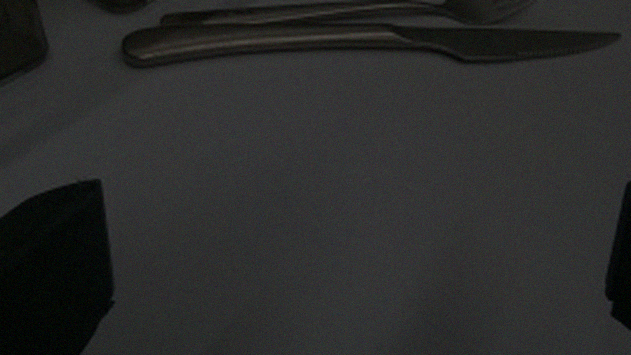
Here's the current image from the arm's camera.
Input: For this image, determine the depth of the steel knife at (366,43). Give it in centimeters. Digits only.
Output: 21.4
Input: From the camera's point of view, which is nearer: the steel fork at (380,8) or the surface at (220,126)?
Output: surface at (220,126)
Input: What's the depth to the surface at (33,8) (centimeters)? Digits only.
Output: 16.9
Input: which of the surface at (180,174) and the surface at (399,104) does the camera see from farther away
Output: surface at (399,104)
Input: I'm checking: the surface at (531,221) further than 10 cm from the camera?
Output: yes
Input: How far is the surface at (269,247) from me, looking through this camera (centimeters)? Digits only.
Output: 14.8
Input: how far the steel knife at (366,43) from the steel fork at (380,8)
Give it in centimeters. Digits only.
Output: 2.9
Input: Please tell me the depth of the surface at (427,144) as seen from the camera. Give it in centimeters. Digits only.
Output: 18.5
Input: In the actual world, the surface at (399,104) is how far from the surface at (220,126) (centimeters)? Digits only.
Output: 6.9
